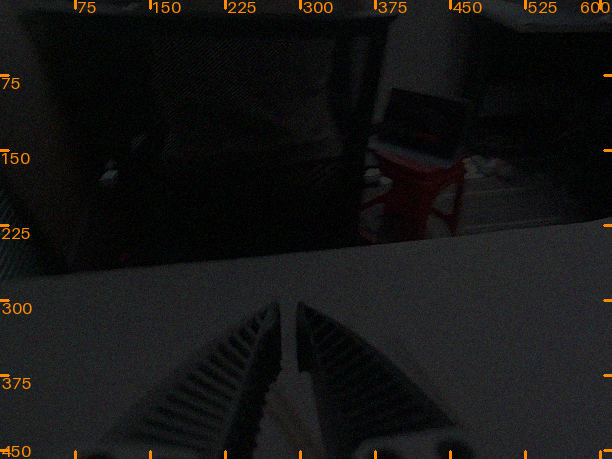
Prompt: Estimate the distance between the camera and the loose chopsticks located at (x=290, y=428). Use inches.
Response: Approximately 13.2 inches

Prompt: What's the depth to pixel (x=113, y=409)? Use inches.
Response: Approximately 13.4 inches

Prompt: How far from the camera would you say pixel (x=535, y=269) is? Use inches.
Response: Approximately 17.8 inches

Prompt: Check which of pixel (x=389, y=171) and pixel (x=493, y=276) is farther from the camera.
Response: Pixel (x=389, y=171)

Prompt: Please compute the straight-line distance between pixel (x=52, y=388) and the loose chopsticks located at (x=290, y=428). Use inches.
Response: Approximately 7.6 inches

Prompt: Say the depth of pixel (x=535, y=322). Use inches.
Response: Approximately 16.1 inches

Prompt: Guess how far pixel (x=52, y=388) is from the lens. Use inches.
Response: Approximately 13.7 inches

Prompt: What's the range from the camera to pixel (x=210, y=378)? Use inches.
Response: Approximately 3.6 inches

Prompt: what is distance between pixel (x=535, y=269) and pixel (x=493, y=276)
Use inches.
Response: Approximately 1.9 inches

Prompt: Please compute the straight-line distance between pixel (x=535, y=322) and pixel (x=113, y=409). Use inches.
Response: Approximately 14.8 inches

